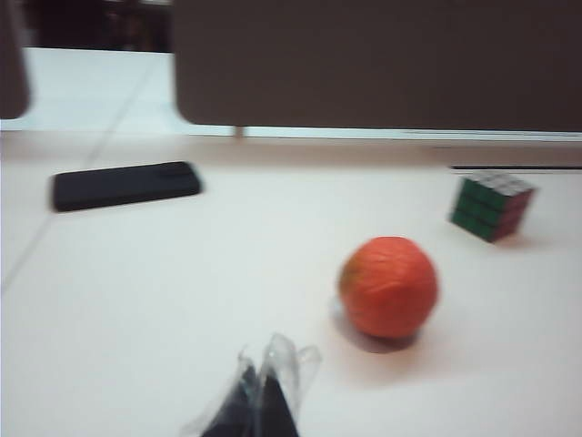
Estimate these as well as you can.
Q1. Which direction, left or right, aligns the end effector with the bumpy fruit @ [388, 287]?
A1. From what I can see, right.

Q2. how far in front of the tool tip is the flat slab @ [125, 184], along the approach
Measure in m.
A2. I'd say 0.377 metres.

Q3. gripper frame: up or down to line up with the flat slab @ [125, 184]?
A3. Move down.

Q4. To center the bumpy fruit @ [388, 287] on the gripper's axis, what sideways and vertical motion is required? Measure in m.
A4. Go 0.068 metres right and 0.096 metres down.

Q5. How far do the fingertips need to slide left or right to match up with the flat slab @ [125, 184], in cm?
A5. That's 19.6 centimetres left.

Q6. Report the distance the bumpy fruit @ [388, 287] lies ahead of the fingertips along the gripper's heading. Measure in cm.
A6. 15.8 centimetres more.

